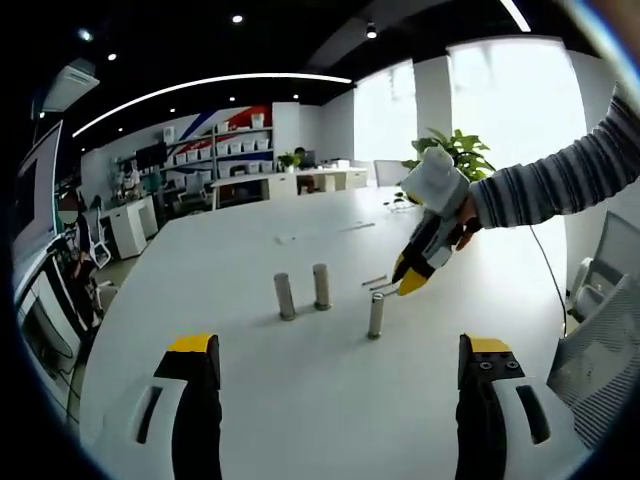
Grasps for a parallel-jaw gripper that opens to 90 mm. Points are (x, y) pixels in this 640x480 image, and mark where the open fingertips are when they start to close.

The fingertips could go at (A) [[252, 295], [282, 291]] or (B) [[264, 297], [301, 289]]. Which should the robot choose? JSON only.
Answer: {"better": "B", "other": "finger_hits_object"}

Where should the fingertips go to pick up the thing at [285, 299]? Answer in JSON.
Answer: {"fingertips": [[269, 298], [299, 294]]}

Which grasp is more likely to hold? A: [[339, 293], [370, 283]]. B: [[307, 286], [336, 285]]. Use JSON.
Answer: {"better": "B", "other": "misses"}

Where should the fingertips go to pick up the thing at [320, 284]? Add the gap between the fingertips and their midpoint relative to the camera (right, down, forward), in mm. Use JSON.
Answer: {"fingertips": [[306, 288], [336, 286]], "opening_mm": 40, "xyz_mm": [-16, 58, 288]}

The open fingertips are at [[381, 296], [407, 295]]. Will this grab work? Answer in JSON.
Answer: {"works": false, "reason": "misses"}

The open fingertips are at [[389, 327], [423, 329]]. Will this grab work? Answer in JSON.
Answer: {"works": false, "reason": "misses"}

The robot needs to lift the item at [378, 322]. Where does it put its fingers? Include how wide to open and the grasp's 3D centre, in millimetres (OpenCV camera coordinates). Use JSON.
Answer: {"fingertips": [[362, 317], [389, 315]], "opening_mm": 31, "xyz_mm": [49, 82, 232]}

